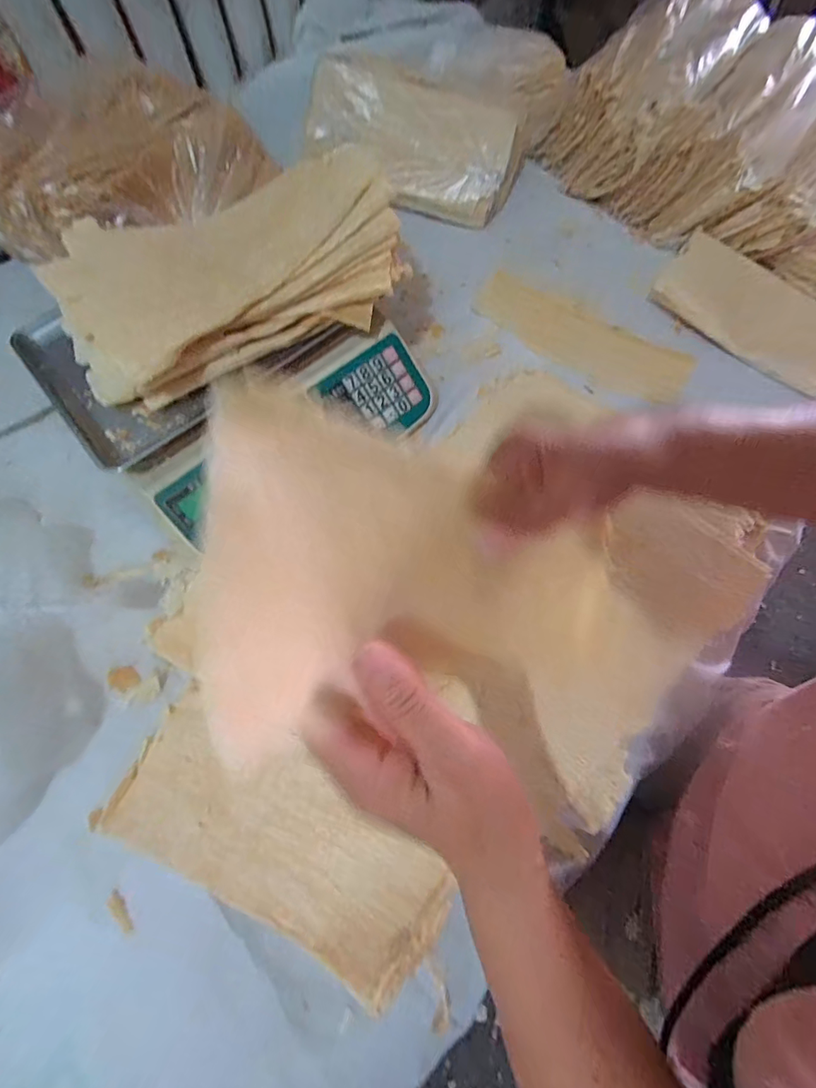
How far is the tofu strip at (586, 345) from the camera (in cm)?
59.2
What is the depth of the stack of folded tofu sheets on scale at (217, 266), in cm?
43.8
